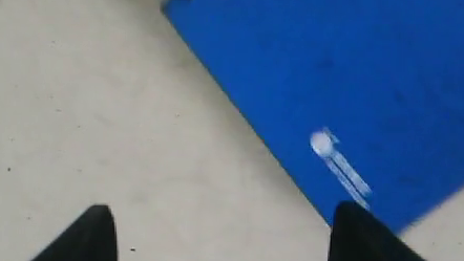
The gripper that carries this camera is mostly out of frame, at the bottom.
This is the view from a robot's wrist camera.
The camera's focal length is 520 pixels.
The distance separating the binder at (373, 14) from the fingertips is 104 mm.
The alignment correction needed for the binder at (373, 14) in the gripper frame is 53 mm to the right and 39 mm up.
